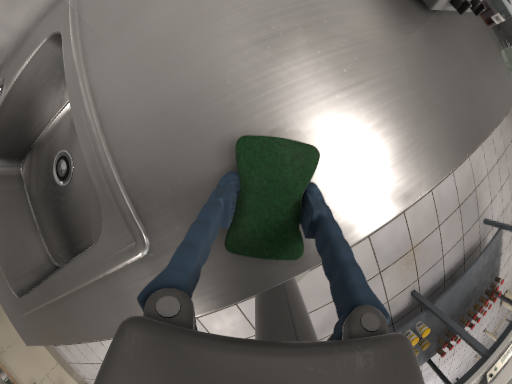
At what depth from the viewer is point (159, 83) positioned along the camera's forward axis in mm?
179

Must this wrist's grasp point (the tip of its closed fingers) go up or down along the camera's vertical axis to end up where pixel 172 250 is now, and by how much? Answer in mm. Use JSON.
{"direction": "down", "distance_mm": 56}

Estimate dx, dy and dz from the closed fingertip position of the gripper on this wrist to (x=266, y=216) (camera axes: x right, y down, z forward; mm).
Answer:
(-4, 16, -17)

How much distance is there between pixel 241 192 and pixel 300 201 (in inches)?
1.81

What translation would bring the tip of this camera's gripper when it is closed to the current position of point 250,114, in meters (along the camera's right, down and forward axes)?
(-0.017, -0.073, 0.007)

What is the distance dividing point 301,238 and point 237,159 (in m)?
0.080

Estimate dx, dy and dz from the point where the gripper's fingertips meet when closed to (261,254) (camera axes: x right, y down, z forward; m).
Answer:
(-0.007, 0.047, -0.013)

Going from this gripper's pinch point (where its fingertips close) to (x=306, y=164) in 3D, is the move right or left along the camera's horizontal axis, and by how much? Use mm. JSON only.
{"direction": "right", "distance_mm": 27}

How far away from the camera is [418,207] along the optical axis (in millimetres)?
1112

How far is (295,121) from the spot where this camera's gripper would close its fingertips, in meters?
0.072

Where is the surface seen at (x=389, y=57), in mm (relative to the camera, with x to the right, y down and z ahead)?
(155, -156, 176)

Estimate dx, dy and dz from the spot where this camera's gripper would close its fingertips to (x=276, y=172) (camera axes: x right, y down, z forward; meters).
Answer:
(0.004, -0.017, -0.020)

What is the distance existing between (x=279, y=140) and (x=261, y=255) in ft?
0.297

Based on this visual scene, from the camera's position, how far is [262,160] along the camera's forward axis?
156 mm

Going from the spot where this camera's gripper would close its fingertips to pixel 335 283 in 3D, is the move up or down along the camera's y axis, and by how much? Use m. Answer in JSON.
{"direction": "down", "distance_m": 0.046}

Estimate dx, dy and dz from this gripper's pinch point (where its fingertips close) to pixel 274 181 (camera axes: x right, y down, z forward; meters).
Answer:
(0.002, -0.010, -0.019)

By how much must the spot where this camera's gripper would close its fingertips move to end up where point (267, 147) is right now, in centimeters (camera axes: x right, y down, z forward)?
(-0.3, -3.5, -2.2)

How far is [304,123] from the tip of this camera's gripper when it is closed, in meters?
0.074

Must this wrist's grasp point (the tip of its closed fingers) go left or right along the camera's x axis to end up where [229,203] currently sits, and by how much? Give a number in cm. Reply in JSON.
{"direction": "left", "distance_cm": 2.9}

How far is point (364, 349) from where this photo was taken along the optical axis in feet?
0.148
